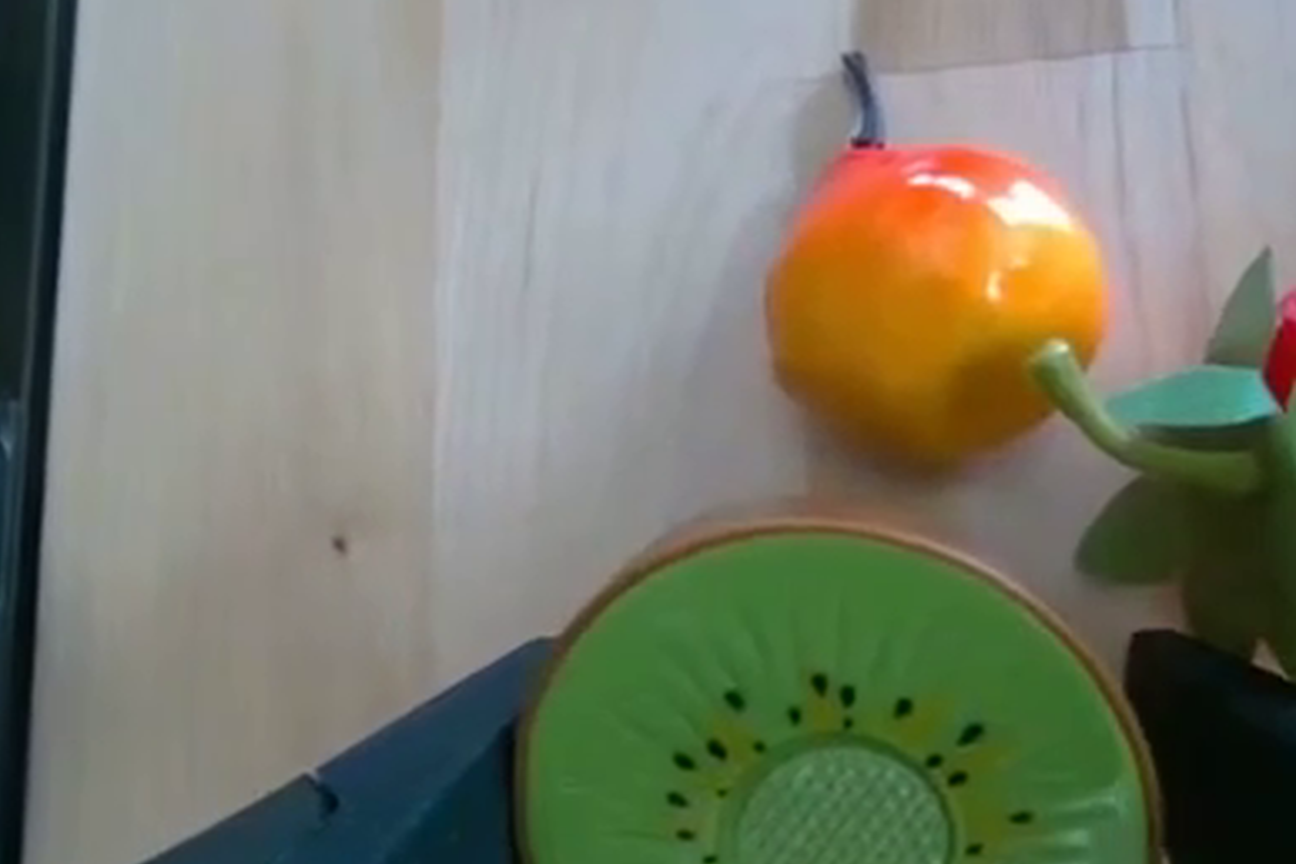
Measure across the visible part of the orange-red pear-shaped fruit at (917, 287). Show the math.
Real size ≈ 2.9 cm
Edges: (831, 419), (1003, 156)
Apparent size = √((1003 - 831)² + (419 - 156)²) = 314 px
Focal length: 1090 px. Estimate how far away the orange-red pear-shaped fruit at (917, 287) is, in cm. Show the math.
Distance = focal length · real size / apparent size = 1090 · 2.9 / 314 = 10.1 cm
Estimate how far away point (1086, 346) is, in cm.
10.1
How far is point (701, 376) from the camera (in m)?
0.122
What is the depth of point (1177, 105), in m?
0.118
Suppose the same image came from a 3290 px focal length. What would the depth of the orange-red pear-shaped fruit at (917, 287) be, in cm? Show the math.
Distance = focal length · real size / apparent size = 3290 · 2.9 / 314 = 30.4 cm
